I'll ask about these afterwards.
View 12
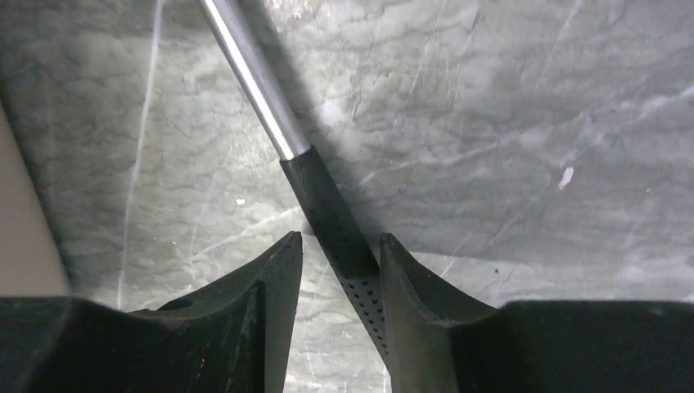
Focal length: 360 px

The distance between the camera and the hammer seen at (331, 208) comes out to 135 mm.
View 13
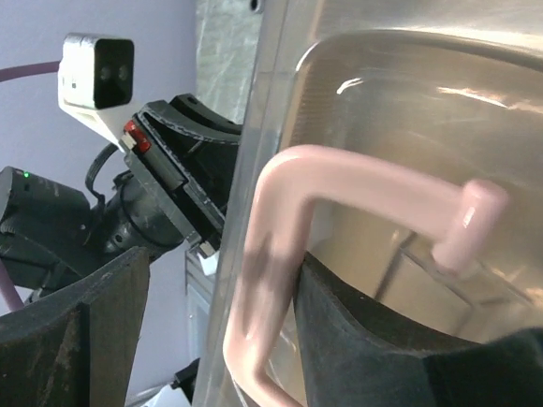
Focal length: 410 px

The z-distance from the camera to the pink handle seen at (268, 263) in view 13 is 125 mm.
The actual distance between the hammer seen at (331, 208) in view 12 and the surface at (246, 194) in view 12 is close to 43 mm.
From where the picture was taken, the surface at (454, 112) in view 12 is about 122 mm away.
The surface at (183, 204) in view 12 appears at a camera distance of 163 mm.
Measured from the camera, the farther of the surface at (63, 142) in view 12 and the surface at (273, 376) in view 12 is the surface at (63, 142) in view 12.
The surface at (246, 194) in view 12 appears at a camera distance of 154 mm.
